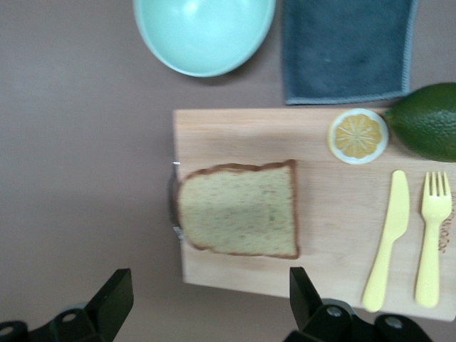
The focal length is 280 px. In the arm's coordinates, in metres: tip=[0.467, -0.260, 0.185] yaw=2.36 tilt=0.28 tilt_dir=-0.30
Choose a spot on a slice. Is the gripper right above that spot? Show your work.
Slice: at (236, 208)
Spot straight below the gripper: (253, 191)
Error right in the image ≈ -0.018 m
Error up in the image ≈ -0.023 m
Image right, in the arm's axes = (cos(yaw), sin(yaw)) = (cos(2.36), sin(2.36)) = (-0.710, 0.704)
Image up, in the arm's axes = (-sin(yaw), cos(yaw)) = (-0.704, -0.710)
Move = error right · image right + error up · image up = -0.018 · (-0.710, 0.704) + (-0.023) · (-0.704, -0.710) = (0.029, 0.004) m
New position = tip + move = (0.467, -0.260) + (0.029, 0.004) = (0.496, -0.256) m
Length of the move = √(0.029² + 0.004²) = 0.029 m
Lined up (within 0.02 m)? 0.029 ≥ 0.02, so no
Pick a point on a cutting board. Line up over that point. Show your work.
Cutting board: at (343, 197)
Spot straight below the gripper: (253, 191)
Error right in the image ≈ 0.100 m
Error up in the image ≈ -0.007 m
Image right, in the arm's axes = (cos(yaw), sin(yaw)) = (cos(2.36), sin(2.36)) = (-0.710, 0.704)
Image up, in the arm's axes = (-sin(yaw), cos(yaw)) = (-0.704, -0.710)
Move = error right · image right + error up · image up = 0.100 · (-0.710, 0.704) + (-0.007) · (-0.704, -0.710) = (-0.066, 0.075) m
New position = tip + move = (0.467, -0.260) + (-0.066, 0.075) = (0.401, -0.185) m
Length of the move = √((-0.066)² + 0.075²) = 0.100 m
Lined up before moving (within 0.02 m)? 0.100 ≥ 0.02, so no
